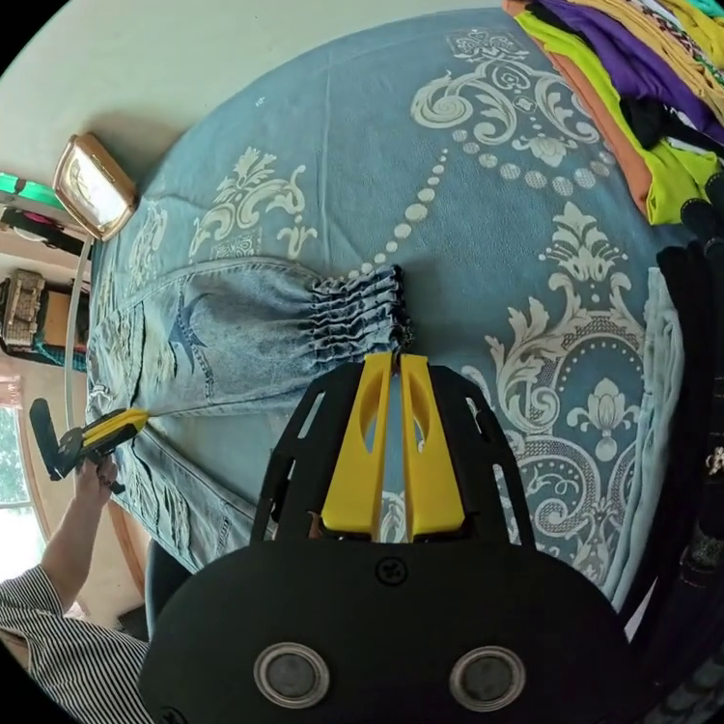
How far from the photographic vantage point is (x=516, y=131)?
160 mm

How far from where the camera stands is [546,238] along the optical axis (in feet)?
0.51

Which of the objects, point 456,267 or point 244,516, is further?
point 244,516

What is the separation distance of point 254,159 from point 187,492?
0.48 m

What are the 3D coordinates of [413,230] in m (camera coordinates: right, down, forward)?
(0.040, -0.107, 0.202)

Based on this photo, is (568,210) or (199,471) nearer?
(568,210)

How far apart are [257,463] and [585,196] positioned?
389 millimetres

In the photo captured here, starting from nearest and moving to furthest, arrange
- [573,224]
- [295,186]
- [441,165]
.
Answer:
[573,224], [441,165], [295,186]

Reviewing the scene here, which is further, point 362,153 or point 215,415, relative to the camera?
point 215,415

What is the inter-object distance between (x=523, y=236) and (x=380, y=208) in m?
0.12

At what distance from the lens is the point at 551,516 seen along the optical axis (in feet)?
0.48

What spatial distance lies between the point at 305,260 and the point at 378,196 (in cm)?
9.1

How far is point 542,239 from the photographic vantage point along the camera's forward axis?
157mm

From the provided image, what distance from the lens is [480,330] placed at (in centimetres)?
17.6

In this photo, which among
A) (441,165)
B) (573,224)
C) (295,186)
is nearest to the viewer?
(573,224)

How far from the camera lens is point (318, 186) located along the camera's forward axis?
9.83 inches

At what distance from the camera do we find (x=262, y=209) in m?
0.28

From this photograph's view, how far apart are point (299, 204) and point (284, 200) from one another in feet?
0.09

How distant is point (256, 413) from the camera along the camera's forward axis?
0.27m

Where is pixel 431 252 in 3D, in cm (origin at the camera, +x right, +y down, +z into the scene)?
(5.3, -8.5, 19.5)

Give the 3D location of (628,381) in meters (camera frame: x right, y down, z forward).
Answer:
(0.182, 0.014, 0.127)

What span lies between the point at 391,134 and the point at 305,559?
319mm

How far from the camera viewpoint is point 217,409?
0.952 ft
